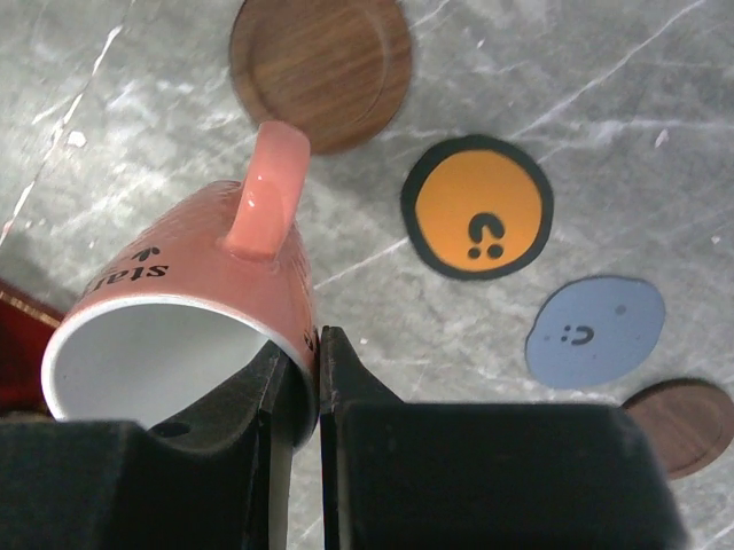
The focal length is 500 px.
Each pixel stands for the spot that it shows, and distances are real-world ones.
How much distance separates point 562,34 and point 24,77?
0.895 ft

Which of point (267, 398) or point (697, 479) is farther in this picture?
point (697, 479)

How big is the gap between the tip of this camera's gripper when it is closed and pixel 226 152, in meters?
0.154

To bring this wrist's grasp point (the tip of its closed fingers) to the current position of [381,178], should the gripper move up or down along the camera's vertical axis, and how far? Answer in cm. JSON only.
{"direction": "up", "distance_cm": 7.2}

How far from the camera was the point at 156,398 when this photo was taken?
149mm

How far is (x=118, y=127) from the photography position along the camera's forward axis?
0.253 meters

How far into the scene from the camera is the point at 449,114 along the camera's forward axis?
265 mm

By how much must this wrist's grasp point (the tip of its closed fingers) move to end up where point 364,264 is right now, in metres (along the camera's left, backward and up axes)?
(-0.015, -0.150, 0.024)

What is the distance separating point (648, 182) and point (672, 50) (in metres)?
0.068

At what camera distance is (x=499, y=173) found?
27.9 cm

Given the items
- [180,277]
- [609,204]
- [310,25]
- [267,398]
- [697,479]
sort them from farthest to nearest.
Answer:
[697,479] → [609,204] → [310,25] → [180,277] → [267,398]

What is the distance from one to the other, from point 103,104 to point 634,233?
12.05 inches

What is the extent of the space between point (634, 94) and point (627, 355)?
0.166 metres

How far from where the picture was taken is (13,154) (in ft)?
0.832

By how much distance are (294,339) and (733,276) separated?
0.319 meters

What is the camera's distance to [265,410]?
0.080 metres

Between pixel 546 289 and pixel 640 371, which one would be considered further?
pixel 640 371

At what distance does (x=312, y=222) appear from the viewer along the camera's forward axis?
0.933 feet

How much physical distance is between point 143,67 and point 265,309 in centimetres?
19.4

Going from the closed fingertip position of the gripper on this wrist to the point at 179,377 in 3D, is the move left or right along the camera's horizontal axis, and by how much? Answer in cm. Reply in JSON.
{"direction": "left", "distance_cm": 4.4}

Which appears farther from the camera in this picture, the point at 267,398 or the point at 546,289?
the point at 546,289

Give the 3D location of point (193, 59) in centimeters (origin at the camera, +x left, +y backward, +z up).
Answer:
(8.8, -24.3, 10.9)

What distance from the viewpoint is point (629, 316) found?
0.326 meters

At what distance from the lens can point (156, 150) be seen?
0.852 ft

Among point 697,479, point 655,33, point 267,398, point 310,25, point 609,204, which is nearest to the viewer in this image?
point 267,398

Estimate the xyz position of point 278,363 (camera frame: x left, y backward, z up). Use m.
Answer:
(0.019, -0.105, -0.019)

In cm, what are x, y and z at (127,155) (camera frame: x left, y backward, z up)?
(13.0, -25.9, 6.5)
